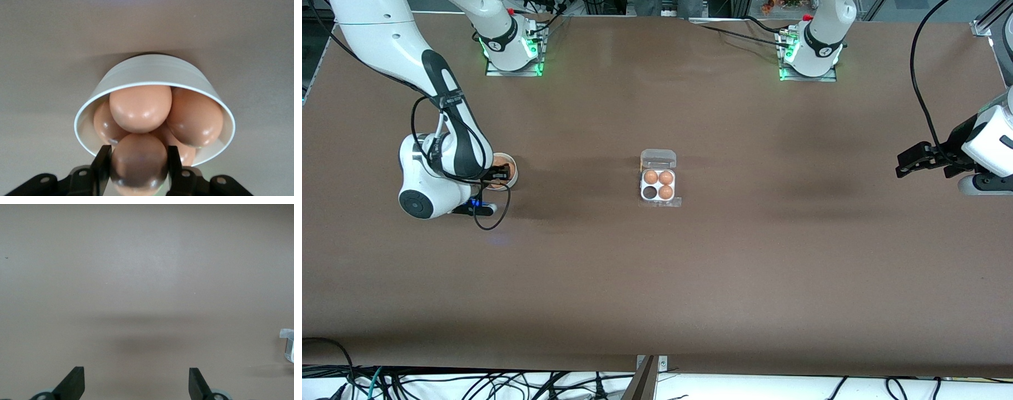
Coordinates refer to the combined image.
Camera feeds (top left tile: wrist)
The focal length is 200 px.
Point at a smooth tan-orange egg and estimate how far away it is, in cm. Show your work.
Pixel: (138, 165)
Edges: (110, 167), (167, 167)
Size in the image = 167 - 110 = 57 px
Physical size ≈ 3.6 cm
Distance = focal length * physical size / size in the image = 200 * 3.6 / 57 = 12.6 cm
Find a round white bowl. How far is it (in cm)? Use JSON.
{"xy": [102, 89], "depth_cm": 12.3}
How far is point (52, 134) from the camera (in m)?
0.232
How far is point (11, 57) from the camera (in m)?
0.155
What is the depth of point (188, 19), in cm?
13.3
